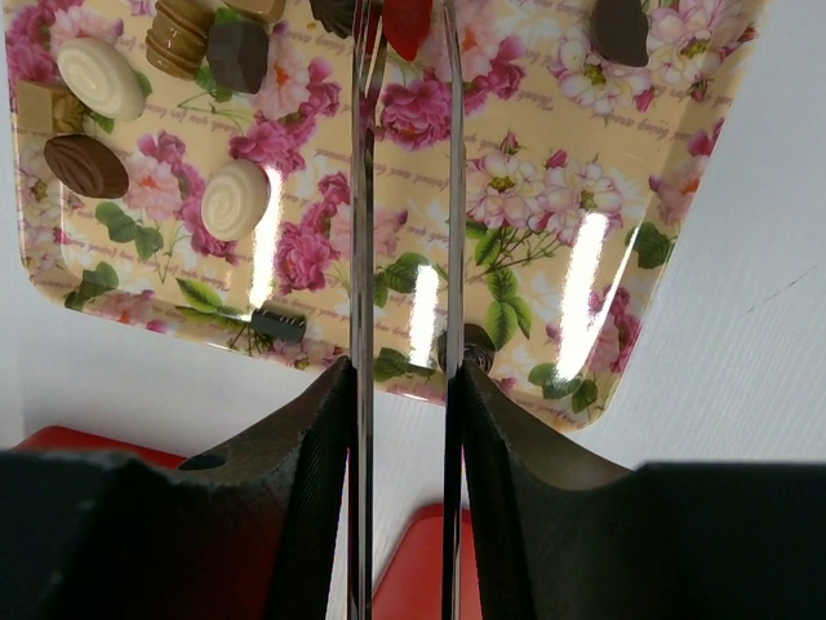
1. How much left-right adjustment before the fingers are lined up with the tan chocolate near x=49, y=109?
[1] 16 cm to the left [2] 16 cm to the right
[1] 16 cm to the left
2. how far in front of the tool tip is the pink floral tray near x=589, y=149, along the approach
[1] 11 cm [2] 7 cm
[1] 11 cm
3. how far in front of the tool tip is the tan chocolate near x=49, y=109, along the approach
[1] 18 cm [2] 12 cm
[2] 12 cm
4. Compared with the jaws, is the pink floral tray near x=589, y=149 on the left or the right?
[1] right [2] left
[1] right
